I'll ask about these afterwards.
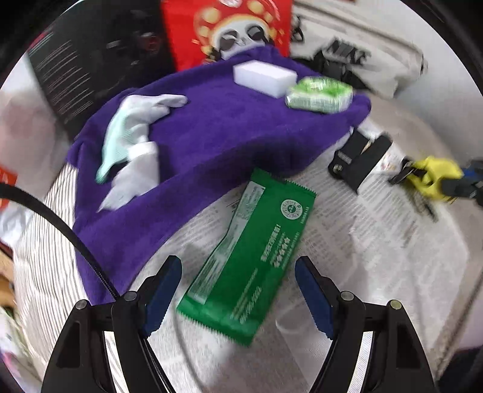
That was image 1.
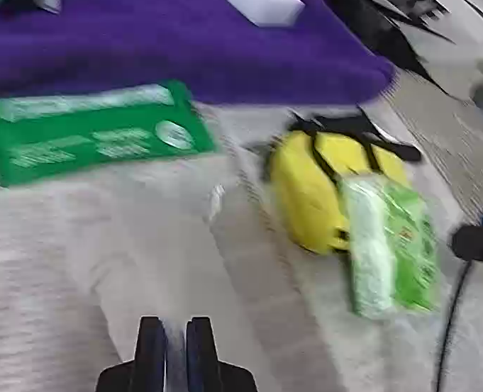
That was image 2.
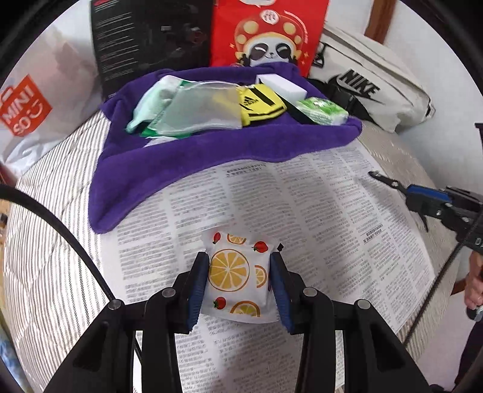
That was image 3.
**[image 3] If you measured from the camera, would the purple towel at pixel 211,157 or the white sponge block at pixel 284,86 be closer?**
purple towel

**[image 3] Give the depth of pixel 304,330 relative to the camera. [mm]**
64

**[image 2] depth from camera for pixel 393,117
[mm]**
376

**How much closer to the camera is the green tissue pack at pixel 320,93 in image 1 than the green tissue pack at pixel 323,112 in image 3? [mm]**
46

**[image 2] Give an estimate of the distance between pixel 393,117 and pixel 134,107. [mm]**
244

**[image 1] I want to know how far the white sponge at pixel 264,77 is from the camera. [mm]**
199

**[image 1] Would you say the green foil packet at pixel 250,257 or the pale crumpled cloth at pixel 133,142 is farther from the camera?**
pale crumpled cloth

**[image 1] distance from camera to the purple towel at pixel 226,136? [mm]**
180

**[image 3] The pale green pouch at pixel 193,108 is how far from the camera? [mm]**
179

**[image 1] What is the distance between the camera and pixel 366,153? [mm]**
166

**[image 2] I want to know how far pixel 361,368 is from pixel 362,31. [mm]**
394

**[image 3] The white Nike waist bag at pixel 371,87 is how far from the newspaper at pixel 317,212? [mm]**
356

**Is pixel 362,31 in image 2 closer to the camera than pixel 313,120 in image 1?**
Nope.

